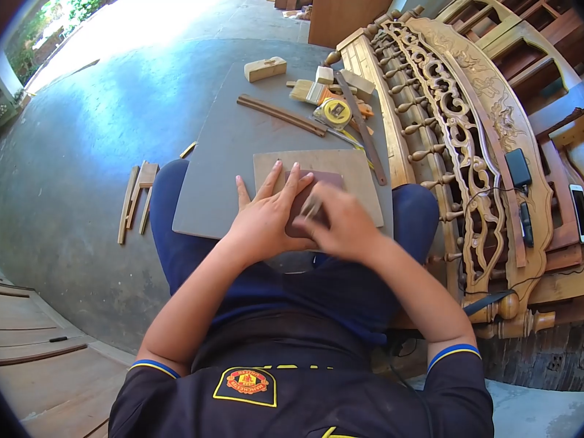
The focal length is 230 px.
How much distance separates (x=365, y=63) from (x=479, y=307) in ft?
3.494

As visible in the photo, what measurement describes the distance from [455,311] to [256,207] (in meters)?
0.349

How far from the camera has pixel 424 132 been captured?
66.7 centimetres

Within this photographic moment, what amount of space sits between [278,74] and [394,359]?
1064 millimetres

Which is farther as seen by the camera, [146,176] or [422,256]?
[146,176]

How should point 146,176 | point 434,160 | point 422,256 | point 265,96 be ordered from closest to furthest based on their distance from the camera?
1. point 422,256
2. point 265,96
3. point 434,160
4. point 146,176

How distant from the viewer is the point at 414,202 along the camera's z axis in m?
0.423

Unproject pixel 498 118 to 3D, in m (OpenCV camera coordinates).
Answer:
(0.594, -0.301, 0.392)

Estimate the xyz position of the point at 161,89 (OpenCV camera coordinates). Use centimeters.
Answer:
(-77.0, -75.7, 99.0)

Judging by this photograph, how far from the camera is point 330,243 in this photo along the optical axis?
304 mm

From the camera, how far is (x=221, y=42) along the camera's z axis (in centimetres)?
115.0

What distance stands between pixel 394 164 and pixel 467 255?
0.368m

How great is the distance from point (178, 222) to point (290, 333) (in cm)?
25.7

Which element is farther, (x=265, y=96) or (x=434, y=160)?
(x=434, y=160)

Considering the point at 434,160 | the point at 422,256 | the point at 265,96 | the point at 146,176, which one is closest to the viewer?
the point at 422,256

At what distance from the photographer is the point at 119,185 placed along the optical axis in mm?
791

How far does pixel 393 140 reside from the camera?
67.2 cm

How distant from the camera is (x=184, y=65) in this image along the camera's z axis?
105.9 centimetres

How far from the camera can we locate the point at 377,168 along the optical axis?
42.8 centimetres

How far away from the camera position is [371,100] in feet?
1.590

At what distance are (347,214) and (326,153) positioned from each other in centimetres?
16.5

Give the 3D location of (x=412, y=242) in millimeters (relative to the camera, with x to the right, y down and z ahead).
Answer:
(237, 45, 398)
